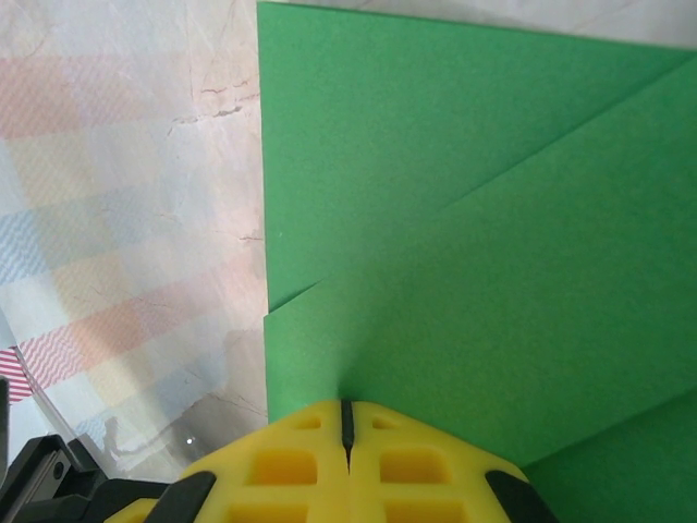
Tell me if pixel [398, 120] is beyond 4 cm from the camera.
Yes

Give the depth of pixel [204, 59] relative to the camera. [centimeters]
Estimated at 8.6 cm.

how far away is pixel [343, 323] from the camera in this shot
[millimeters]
The depth is 84 mm.

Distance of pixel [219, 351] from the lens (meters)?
Maybe 0.131 m.

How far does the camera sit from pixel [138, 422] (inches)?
It's about 9.2 in away.

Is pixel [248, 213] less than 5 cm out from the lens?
No

